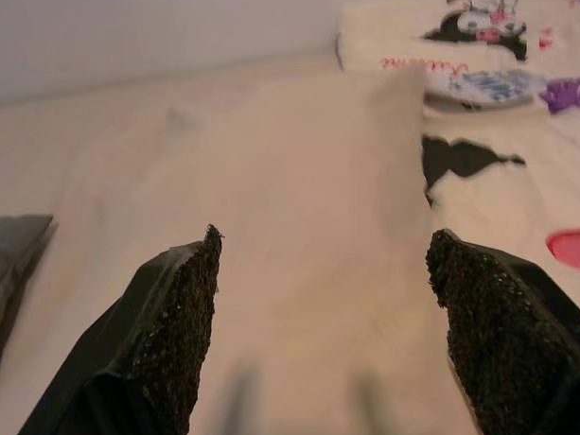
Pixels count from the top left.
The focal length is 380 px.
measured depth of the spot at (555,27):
72.1 centimeters
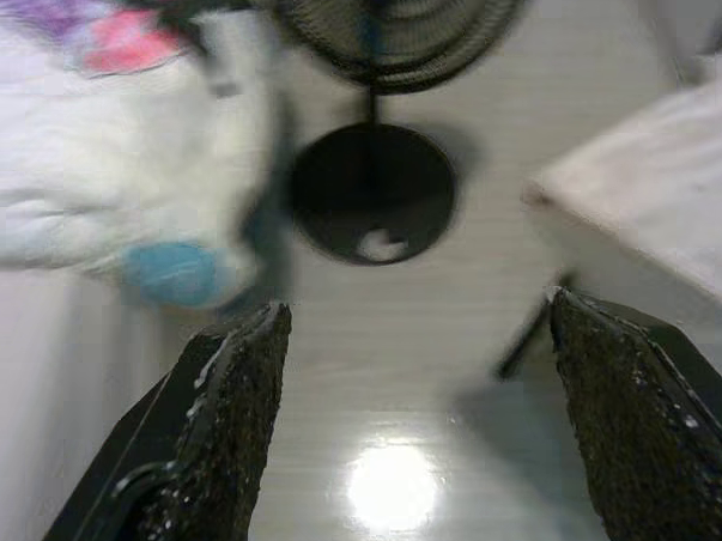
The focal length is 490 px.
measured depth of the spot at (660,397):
6.6 centimeters
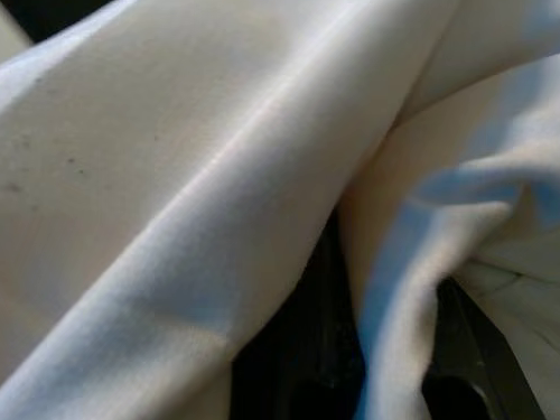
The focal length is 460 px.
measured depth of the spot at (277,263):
6.3 centimeters
